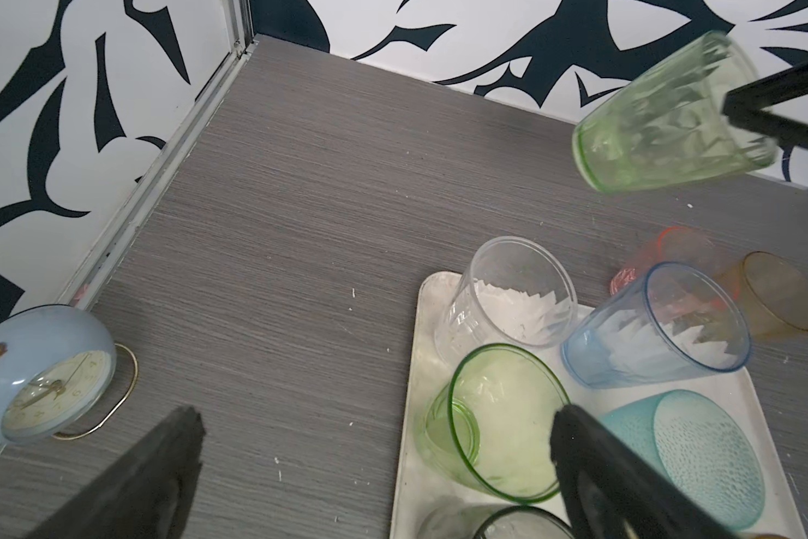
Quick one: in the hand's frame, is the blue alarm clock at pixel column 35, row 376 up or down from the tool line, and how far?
down 0.109 m
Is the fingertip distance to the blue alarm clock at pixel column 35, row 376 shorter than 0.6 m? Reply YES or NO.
YES
